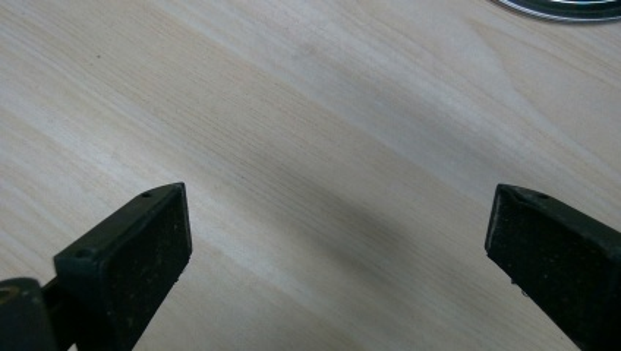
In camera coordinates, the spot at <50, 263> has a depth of 160 mm.
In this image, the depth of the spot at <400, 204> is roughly 150 mm.
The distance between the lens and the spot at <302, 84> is 153 mm.
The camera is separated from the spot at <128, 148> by 157 mm.
